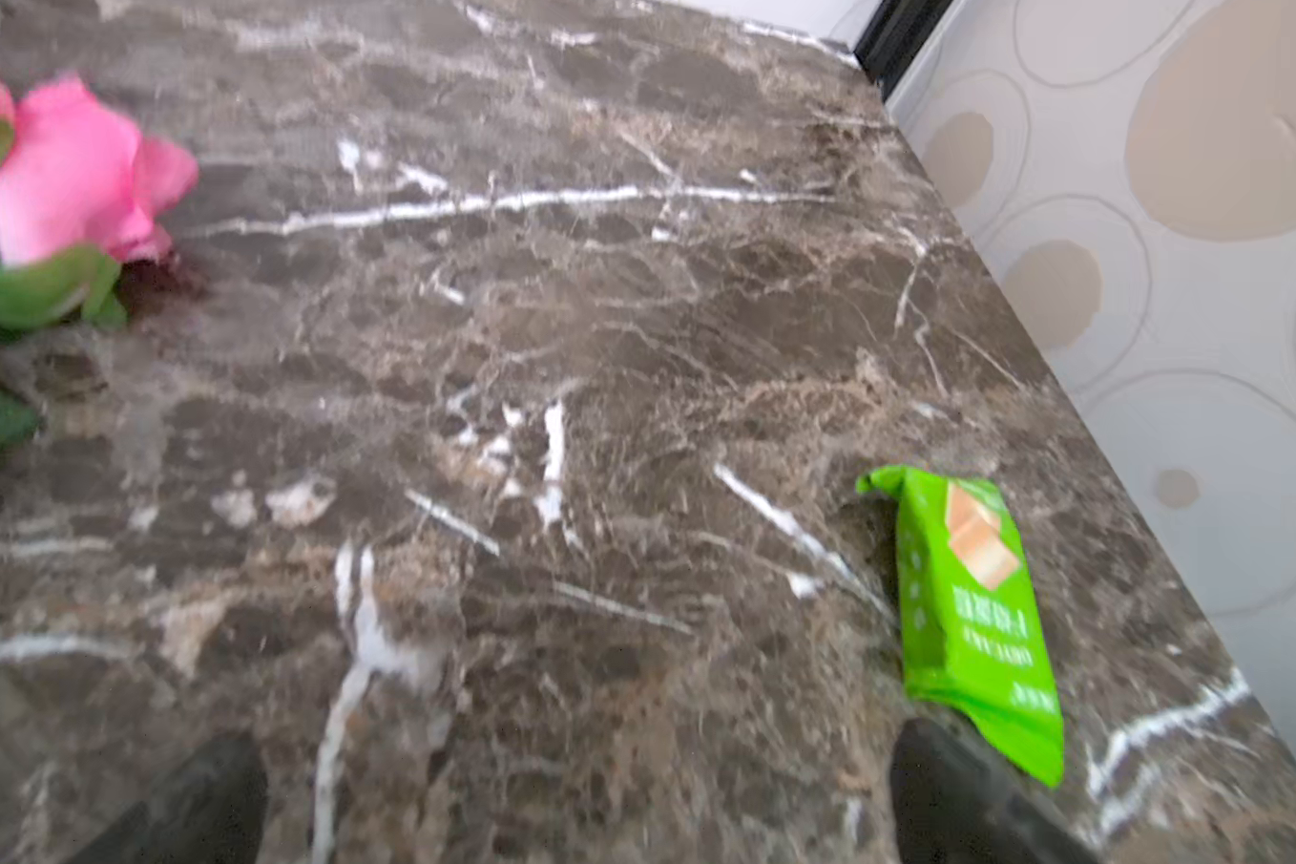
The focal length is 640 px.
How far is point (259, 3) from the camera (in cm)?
28.3
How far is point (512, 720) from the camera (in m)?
0.152
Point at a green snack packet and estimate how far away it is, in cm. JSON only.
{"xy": [975, 656], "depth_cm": 16.9}
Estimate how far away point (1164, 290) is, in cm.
29.9
